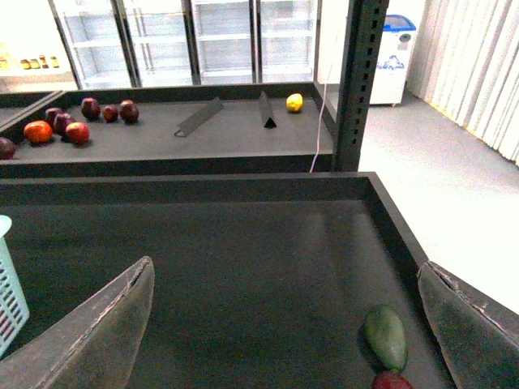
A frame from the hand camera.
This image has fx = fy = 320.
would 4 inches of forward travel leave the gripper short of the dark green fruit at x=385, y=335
Yes

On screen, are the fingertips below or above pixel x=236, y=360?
Above

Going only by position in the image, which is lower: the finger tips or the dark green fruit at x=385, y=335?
The dark green fruit at x=385, y=335

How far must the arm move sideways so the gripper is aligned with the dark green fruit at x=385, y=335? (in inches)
Right: 6.8 inches

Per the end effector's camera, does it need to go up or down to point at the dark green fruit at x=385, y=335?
Down

